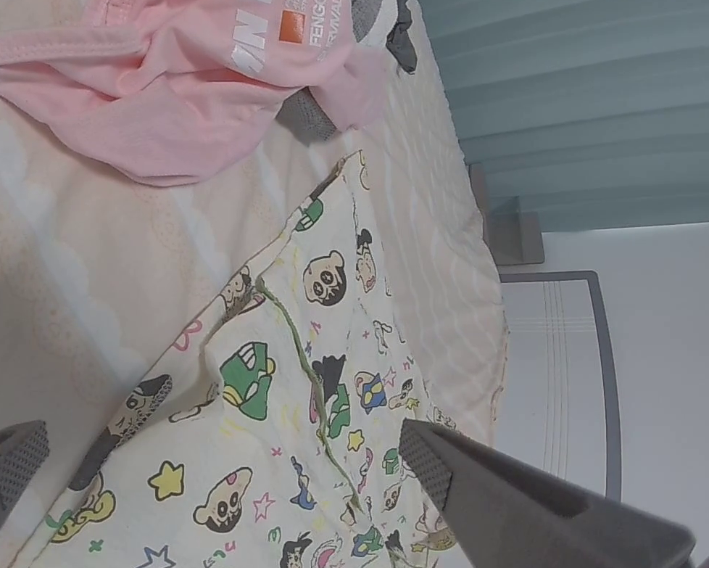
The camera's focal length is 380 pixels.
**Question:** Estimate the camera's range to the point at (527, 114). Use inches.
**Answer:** Approximately 55.3 in

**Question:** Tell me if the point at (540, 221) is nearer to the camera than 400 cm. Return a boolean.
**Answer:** True

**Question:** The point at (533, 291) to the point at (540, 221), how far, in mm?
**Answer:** Approximately 461 mm

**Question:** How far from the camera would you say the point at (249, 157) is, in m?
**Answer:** Approximately 0.224 m

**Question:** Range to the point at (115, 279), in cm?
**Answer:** Approximately 14.1 cm

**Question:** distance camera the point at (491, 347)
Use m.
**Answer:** Approximately 0.878 m

